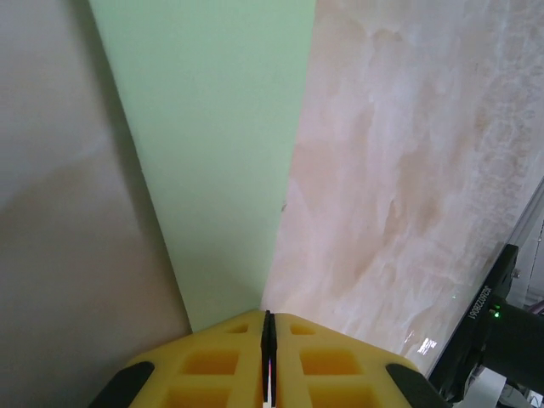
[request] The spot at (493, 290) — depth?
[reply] 31.5 cm
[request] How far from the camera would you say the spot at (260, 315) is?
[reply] 8.6 cm
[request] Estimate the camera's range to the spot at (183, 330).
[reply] 7.8 cm
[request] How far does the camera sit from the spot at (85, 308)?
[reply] 6.1 cm
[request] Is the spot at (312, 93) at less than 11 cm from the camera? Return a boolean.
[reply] true
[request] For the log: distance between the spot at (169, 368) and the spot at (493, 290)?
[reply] 34.8 cm
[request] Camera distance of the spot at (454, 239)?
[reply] 21.2 cm
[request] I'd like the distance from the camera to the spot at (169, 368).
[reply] 6.2 cm
